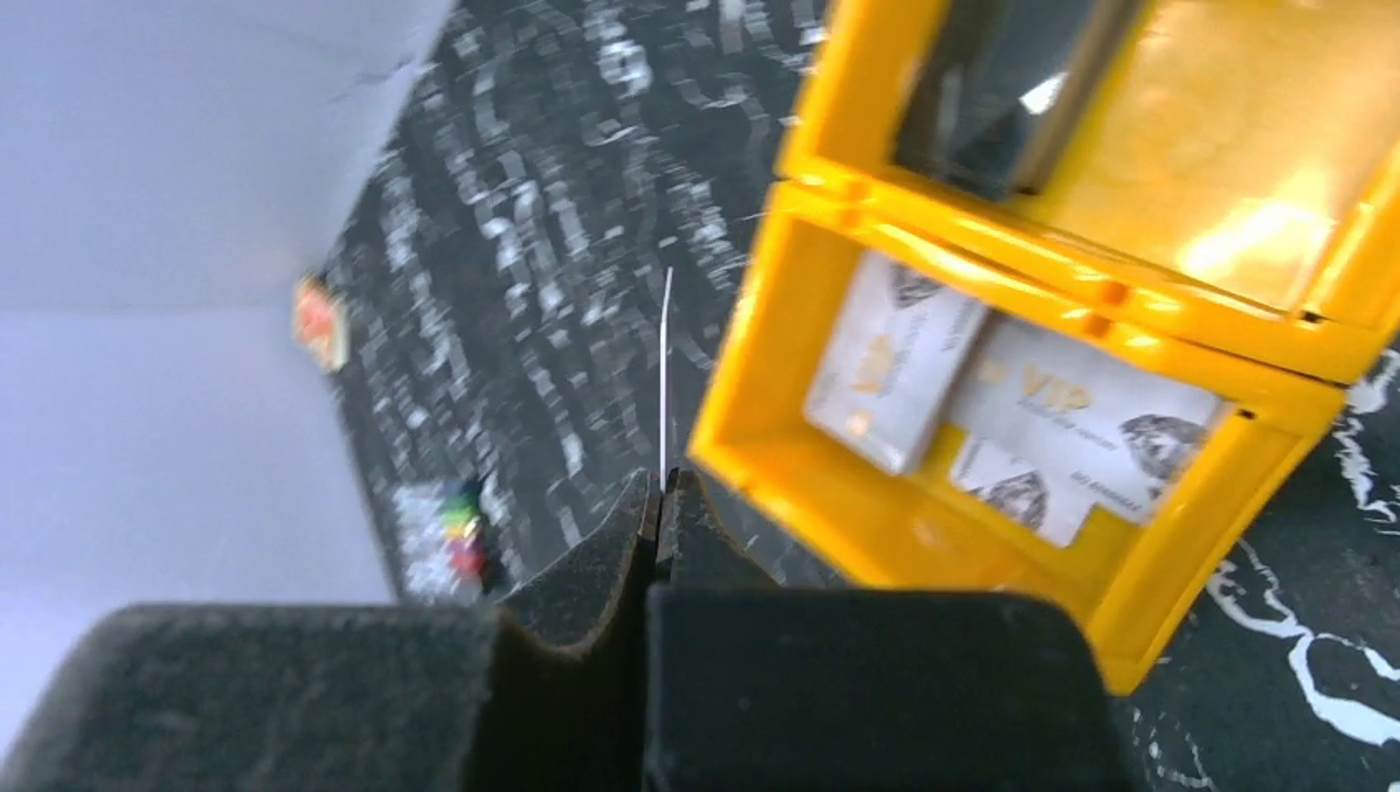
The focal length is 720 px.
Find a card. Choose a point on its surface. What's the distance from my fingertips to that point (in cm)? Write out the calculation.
Where the fingertips would meet: at (663, 488), depth ≈ 14.9 cm
Card: at (912, 320), depth ≈ 28.7 cm
Ahead = object depth − fingertip depth = 28.7 − 14.9 = 13.8 cm
Right of the fingertips ≈ 9.2 cm
Down from the fingertips ≈ -5.1 cm
Total distance = √(ahead² + right² + down²) = √(13.8² + 9.2² + (-5.1)²) = 17.4 cm
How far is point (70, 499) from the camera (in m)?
0.660
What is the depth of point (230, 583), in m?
0.709
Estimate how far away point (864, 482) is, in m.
0.303
